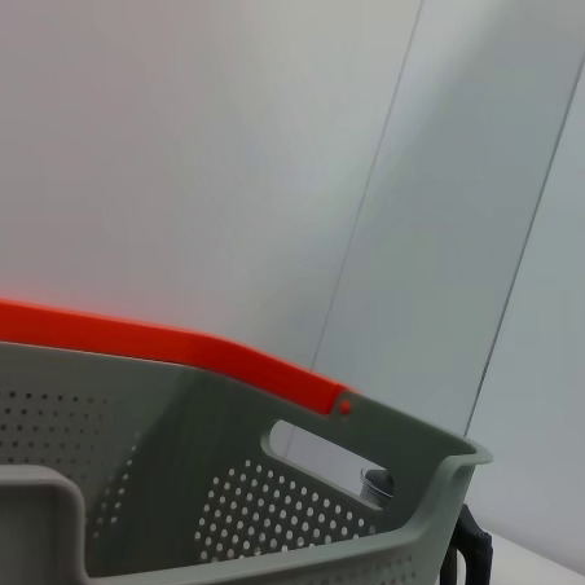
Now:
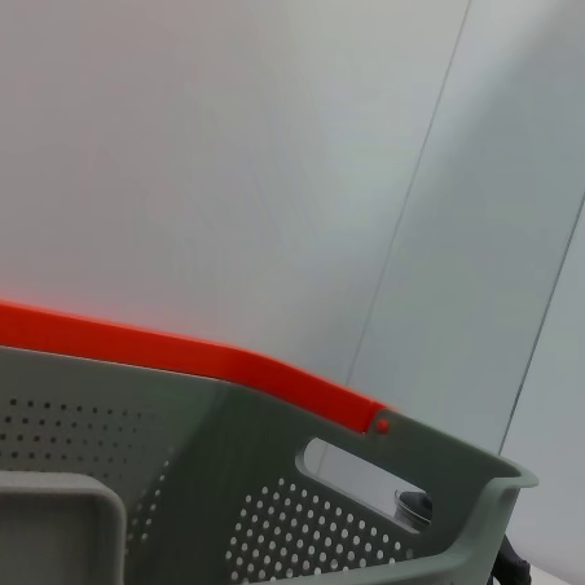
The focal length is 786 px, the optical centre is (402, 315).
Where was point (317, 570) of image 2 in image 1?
[284, 547]
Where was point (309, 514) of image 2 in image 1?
[276, 494]
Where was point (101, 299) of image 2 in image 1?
[63, 289]
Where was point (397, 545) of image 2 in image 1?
[361, 522]
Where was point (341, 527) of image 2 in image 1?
[306, 506]
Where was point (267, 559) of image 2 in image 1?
[235, 538]
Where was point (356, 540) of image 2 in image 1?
[321, 518]
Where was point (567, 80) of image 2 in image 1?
[527, 61]
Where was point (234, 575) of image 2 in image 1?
[204, 554]
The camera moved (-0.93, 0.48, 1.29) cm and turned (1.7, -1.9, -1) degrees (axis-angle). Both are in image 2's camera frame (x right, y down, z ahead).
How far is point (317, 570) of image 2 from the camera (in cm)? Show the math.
In image 1: (284, 547)
Lens distortion: small
Corrected for the turn = (284, 547) rotated by (-1.7, 1.9, 1) degrees = (305, 570)
Parallax in x = 305 - 317 = -12 px
Pixels from centre = 305 - 402 = -97 px
Depth = (focal length · move right - pixels from centre · move ahead) / parallax = (786 · (-0.93) - (-97) · 1.29) / (-12) = (-730.98 - (-125.13)) / (-12) = -605.85 / (-12) = 50.5 cm
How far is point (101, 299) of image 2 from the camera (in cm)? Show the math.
In image 1: (63, 289)
Lens distortion: small
Corrected for the turn = (63, 289) rotated by (-1.7, 1.9, 1) degrees = (94, 307)
Parallax in y = 307 - 299 = 8 px, too small to triangulate
Depth by eye ≈ 48.3 cm
